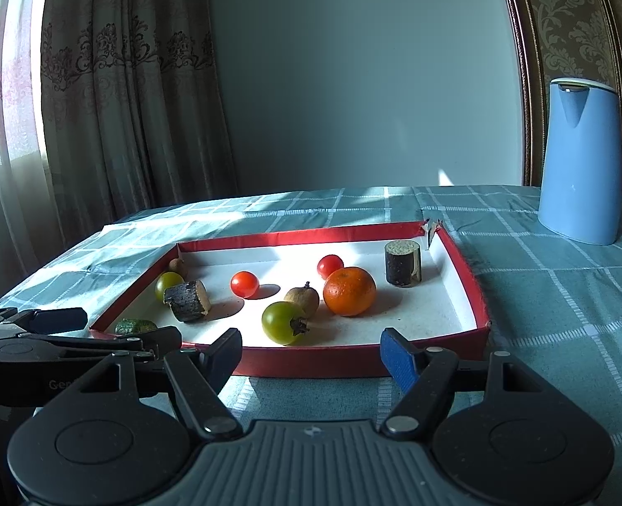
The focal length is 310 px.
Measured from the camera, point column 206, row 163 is 127.4 centimetres away.
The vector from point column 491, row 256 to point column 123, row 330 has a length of 37.6 centimetres.
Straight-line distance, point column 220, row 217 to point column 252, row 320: 33.9 centimetres.
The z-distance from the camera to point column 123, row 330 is 21.8 centimetres.
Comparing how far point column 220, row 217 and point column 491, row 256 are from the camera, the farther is point column 220, row 217.
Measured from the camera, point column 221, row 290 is 31.7 centimetres away.
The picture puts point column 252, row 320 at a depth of 26.4 centimetres.
